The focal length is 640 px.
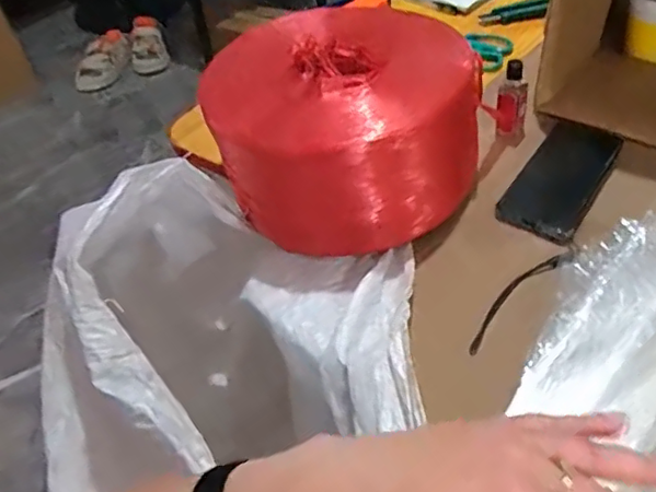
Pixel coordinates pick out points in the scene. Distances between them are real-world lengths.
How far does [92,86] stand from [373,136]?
182.3 cm

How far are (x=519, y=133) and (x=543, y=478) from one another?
47.3cm

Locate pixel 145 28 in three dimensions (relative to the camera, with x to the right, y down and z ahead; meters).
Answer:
(-0.639, -0.765, 2.251)

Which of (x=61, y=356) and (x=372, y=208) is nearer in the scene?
(x=372, y=208)

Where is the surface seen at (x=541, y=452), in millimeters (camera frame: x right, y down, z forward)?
(102, 98, 308)

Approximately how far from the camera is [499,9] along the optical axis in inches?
36.06

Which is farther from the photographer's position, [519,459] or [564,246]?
[564,246]

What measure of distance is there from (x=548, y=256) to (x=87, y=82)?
188.4cm

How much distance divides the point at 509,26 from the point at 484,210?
39.9 centimetres

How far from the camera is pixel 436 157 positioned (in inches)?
22.20

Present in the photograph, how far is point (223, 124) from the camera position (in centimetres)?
62.3

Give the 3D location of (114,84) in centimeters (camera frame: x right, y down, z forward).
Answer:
(-69.9, -53.6, 214.2)

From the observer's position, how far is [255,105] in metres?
0.614

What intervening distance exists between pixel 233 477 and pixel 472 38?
705 millimetres

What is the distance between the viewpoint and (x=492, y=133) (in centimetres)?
70.6

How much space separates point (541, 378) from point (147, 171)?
1.217 ft

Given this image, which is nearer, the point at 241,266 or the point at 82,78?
the point at 241,266

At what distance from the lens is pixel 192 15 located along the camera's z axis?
7.527ft

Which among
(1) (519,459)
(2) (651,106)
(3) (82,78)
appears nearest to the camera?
(1) (519,459)

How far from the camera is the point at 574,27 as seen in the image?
65.7cm

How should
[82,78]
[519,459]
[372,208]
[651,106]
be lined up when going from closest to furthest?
1. [519,459]
2. [372,208]
3. [651,106]
4. [82,78]

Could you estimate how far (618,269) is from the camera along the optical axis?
0.536m

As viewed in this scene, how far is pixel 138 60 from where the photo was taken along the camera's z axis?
85.83 inches
